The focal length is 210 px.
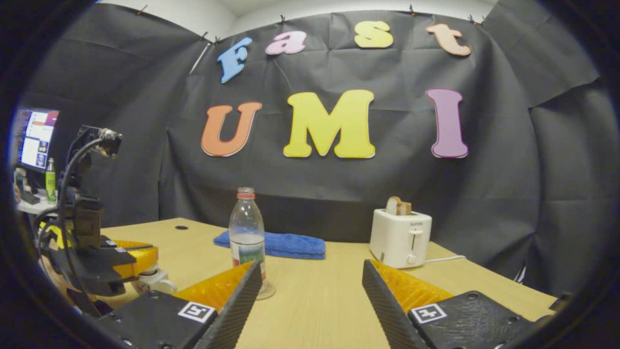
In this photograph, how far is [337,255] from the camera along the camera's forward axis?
1.953 feet

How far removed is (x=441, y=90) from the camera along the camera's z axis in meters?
0.637

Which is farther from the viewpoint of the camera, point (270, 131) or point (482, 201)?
point (270, 131)

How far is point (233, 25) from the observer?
54.28 inches

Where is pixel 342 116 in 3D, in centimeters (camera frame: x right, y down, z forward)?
(13.1, -26.5, 78.1)

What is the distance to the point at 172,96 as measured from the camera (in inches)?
42.97

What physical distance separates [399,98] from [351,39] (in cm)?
50.0

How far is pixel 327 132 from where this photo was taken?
79.0 centimetres

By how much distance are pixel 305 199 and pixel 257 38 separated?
1.249 m

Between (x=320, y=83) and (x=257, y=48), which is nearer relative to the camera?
(x=320, y=83)

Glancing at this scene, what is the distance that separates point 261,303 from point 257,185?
609 millimetres

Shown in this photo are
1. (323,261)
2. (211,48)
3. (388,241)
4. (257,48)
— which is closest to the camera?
(388,241)

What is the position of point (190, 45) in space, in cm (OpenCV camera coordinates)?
(-102.0, -121.7, 116.0)

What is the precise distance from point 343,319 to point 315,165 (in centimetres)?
61.5

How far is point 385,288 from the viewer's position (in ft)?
0.319

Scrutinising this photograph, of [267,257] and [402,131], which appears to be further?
[402,131]

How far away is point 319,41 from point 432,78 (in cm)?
64.8

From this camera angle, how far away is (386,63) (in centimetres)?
76.3

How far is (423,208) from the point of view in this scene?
66.0cm

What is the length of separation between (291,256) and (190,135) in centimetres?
95.5

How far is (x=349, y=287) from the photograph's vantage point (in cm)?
37.7

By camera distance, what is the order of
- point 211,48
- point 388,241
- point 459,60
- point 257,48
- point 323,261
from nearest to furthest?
1. point 388,241
2. point 323,261
3. point 459,60
4. point 257,48
5. point 211,48

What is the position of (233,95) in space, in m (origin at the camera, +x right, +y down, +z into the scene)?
(-0.427, -0.495, 1.005)
